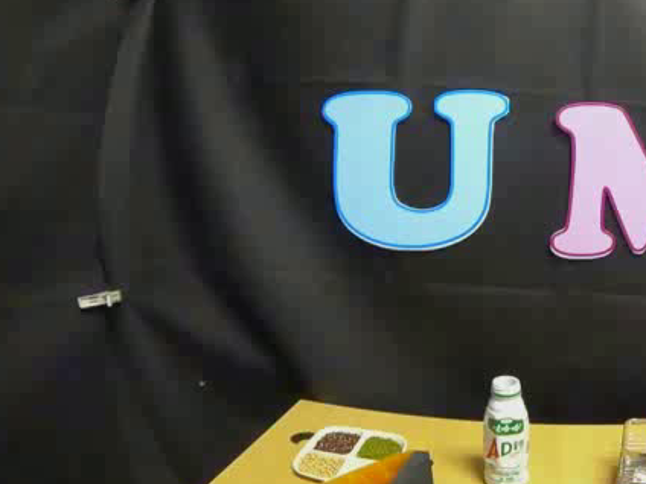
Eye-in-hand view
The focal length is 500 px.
depth from camera for the small white bottle
=> The camera is 22.3 in from the small white bottle.
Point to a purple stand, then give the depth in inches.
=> This photo doesn't show any purple stand.
